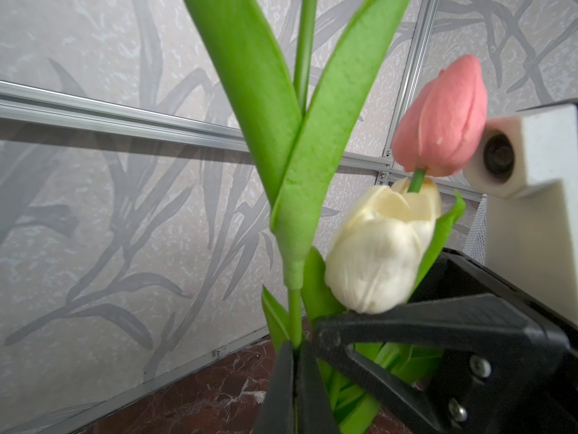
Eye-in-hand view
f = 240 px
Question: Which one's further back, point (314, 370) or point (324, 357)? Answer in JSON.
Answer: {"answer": "point (324, 357)"}

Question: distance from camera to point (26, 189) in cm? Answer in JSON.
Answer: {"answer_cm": 27.2}

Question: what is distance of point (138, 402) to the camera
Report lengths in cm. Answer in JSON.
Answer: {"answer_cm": 37.9}

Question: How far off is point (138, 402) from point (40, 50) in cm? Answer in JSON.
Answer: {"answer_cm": 43.6}

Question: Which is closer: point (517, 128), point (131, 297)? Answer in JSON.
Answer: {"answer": "point (517, 128)"}

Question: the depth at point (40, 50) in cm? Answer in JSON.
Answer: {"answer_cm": 24.8}

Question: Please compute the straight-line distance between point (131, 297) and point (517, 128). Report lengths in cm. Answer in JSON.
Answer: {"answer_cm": 45.8}

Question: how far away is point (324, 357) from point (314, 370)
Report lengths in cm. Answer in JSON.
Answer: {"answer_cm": 3.1}

